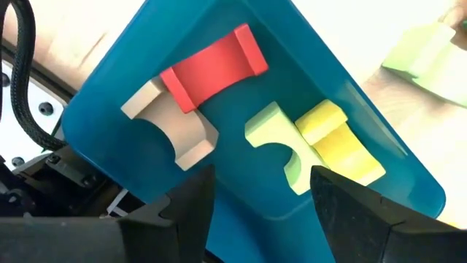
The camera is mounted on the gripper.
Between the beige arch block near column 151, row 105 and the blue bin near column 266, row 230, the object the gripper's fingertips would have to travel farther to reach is the blue bin.
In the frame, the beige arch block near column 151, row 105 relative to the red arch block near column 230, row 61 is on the left.
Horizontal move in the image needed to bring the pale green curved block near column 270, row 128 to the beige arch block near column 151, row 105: left.
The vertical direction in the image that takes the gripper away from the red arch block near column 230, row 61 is down.
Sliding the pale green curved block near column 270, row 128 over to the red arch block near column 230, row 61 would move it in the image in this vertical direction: up.
